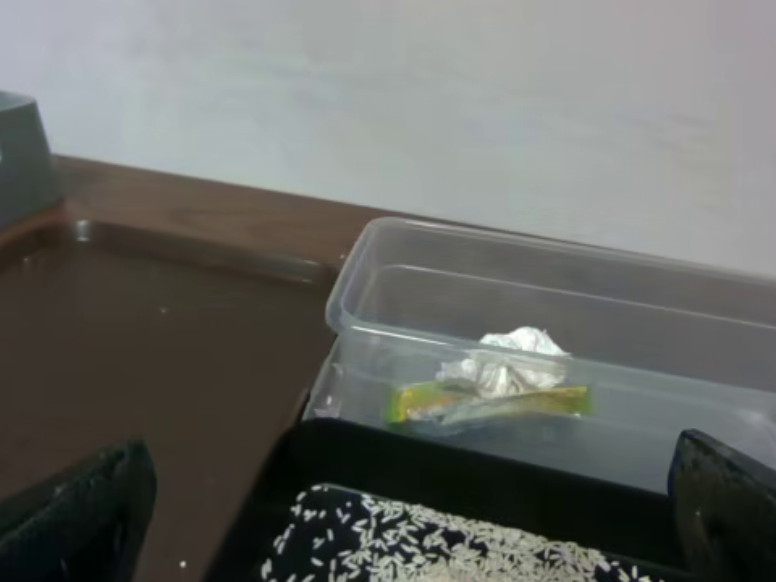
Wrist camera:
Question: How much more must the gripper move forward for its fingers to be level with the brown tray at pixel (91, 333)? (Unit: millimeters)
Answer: Around 249 millimeters to go.

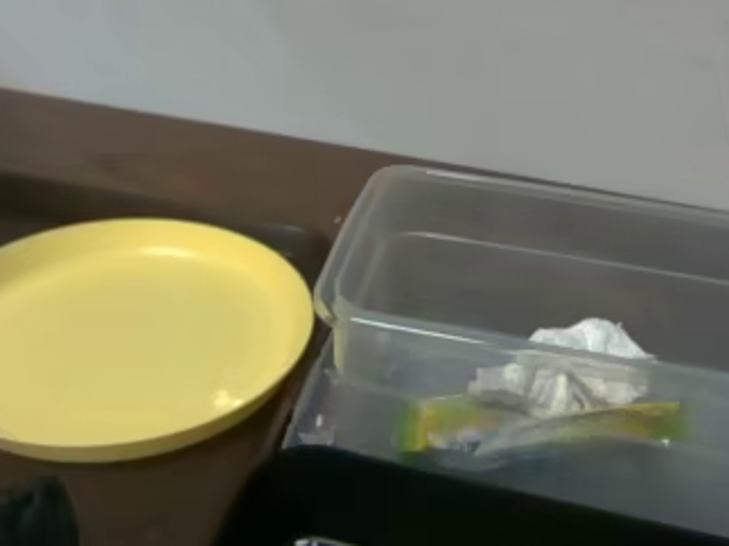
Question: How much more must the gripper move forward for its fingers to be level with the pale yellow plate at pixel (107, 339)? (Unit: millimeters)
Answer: Around 246 millimeters to go.

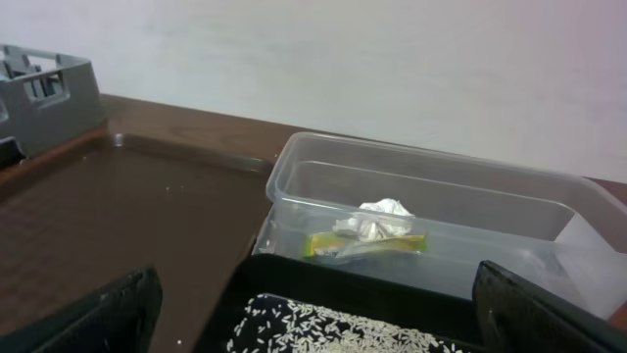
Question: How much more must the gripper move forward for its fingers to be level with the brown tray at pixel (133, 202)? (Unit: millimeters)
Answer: Around 251 millimeters to go.

